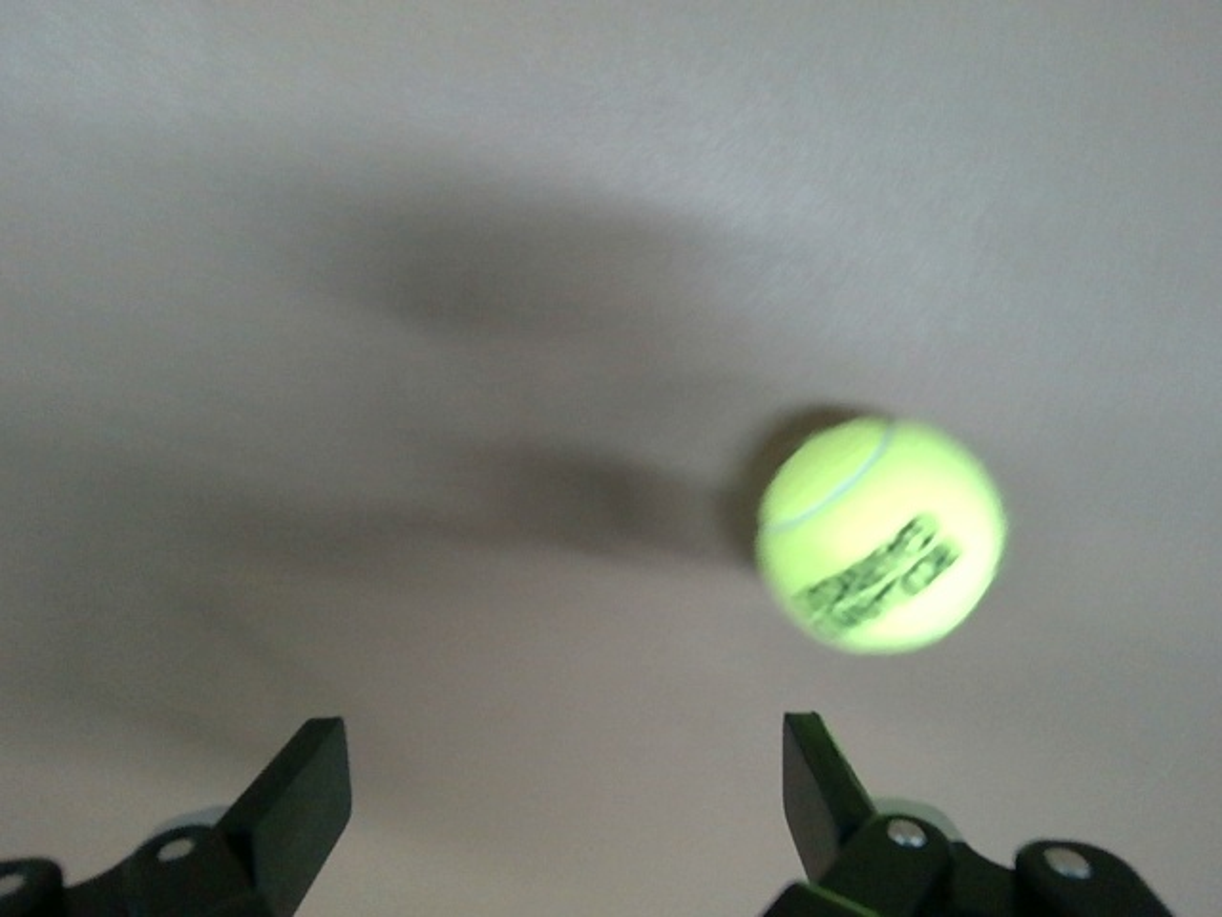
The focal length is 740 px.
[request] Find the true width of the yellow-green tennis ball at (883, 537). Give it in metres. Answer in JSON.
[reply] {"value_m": 0.069}
